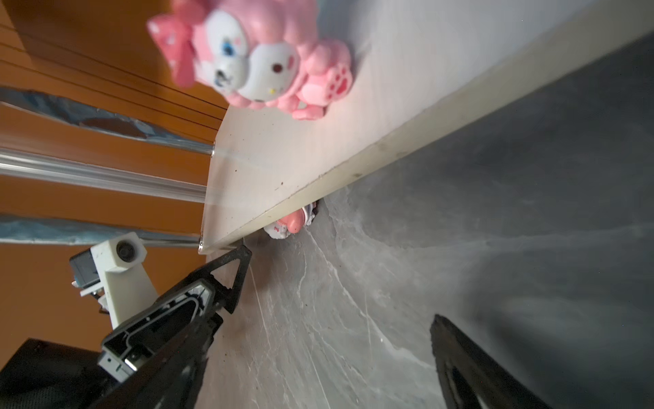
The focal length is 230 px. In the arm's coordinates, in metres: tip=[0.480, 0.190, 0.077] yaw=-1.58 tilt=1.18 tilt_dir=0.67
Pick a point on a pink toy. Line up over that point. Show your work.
Pink toy: at (248, 47)
Going straight down, the gripper lands at: (409, 316)
Error right in the image ≈ 0.032 m (as if seen from straight overhead; perspective puts the point's pixel left of the landing spot)
Error up in the image ≈ 0.081 m
Image right, in the arm's axes = (cos(yaw), sin(yaw)) = (cos(-1.58), sin(-1.58)) = (-0.009, -1.000)
Image up, in the arm's axes = (-sin(yaw), cos(yaw)) = (1.000, -0.009)
Move = error right × image right + error up × image up = 0.032 × (-0.009, -1.000) + 0.081 × (1.000, -0.009) = (0.081, -0.033) m
New position = tip + move = (0.480, 0.190) + (0.081, -0.033) = (0.561, 0.157) m
Distance to move = √(0.081² + (-0.033)²) = 0.087 m
Already lined up (within 0.02 m)? 0.087 ≥ 0.02, so no
